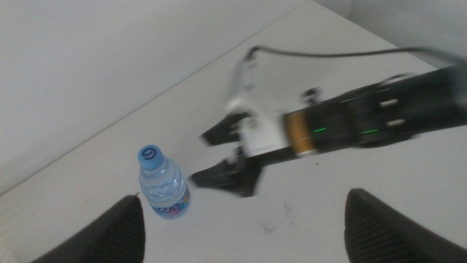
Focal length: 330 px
TCP lateral offset to the bottle: 0.10 m left
the bottle observed depth: 0.47 m
